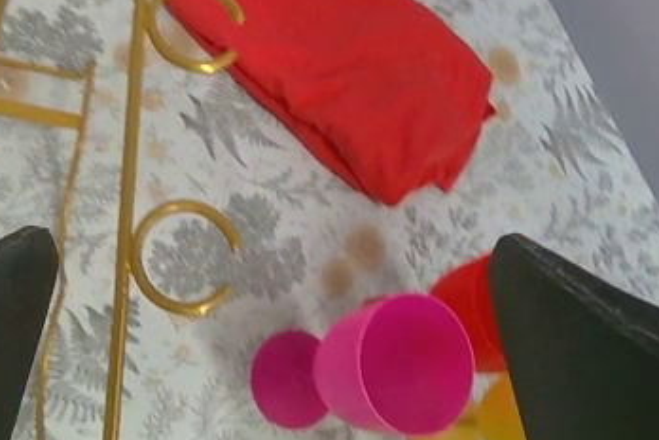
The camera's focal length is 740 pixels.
Comparing the red cloth at 358,67 with the pink cup at 392,368, the object at greater depth is the red cloth.
The pink cup at 392,368 is approximately seven centimetres in width.
